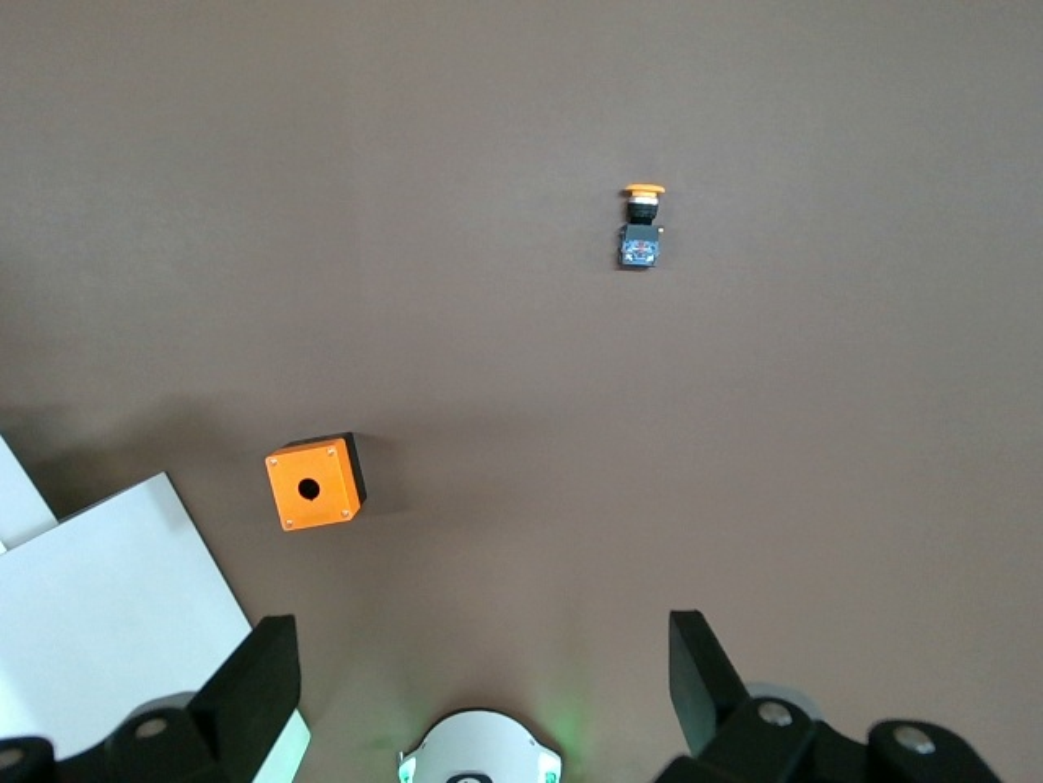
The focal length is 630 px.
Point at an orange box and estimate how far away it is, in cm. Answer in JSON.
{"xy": [316, 482], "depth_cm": 61.6}
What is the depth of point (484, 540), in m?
0.691
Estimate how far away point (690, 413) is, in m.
0.666
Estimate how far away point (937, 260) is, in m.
0.637
